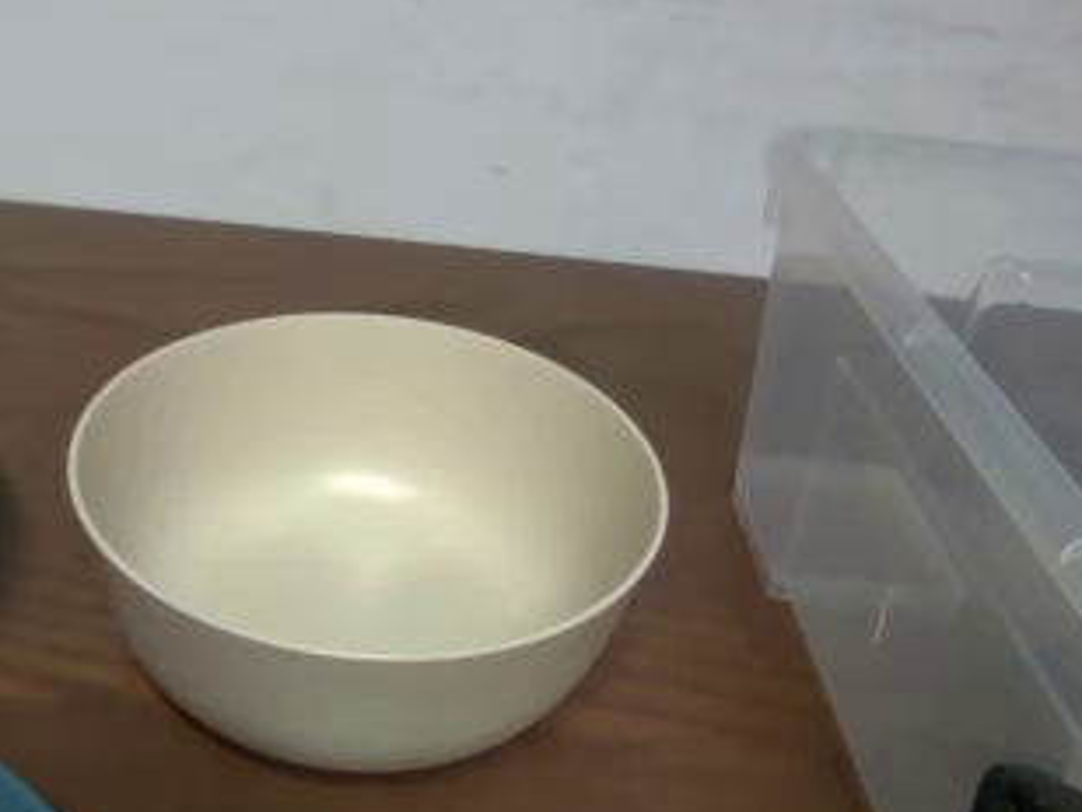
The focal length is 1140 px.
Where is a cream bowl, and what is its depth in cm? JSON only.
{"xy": [369, 498], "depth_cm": 39.9}
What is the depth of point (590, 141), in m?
0.583
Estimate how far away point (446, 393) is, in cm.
38.9
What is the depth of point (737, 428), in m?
0.481
